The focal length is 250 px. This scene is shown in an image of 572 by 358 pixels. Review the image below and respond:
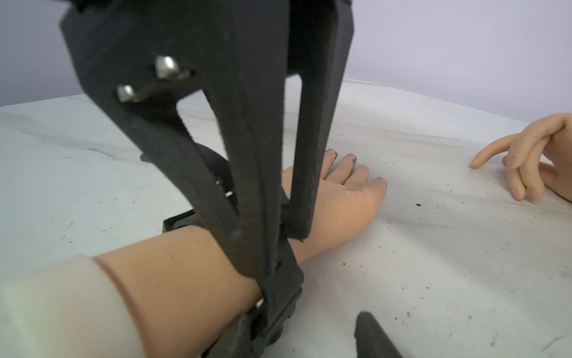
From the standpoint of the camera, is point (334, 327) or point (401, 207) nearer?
point (334, 327)

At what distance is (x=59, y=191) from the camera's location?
0.746 ft

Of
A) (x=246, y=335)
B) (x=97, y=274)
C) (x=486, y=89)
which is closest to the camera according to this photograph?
(x=97, y=274)

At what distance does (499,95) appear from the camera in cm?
41.7

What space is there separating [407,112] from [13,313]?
0.454m

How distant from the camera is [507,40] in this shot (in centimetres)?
38.9

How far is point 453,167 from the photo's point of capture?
0.269 metres

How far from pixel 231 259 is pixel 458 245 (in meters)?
0.178

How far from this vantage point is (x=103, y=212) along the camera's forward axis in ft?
0.678

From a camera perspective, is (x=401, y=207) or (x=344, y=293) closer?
(x=344, y=293)

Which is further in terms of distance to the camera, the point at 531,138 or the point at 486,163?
the point at 486,163

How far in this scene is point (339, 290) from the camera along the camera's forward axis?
15.0cm

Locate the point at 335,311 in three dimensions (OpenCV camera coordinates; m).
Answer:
(0.029, 0.072, 0.139)

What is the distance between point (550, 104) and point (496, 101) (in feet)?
0.234

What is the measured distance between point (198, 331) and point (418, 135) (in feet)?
1.147

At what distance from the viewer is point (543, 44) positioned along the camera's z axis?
1.179 ft

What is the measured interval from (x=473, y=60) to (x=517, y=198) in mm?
325

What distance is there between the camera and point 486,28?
405mm

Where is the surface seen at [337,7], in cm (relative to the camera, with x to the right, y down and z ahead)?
(1.6, -4.7, 7.4)

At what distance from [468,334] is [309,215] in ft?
0.389

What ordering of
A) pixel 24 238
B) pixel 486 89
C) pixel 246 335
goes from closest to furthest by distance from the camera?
pixel 246 335
pixel 24 238
pixel 486 89

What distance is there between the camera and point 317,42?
0.078 meters

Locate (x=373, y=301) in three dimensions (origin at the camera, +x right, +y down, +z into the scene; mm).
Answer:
(53, 69, 144)
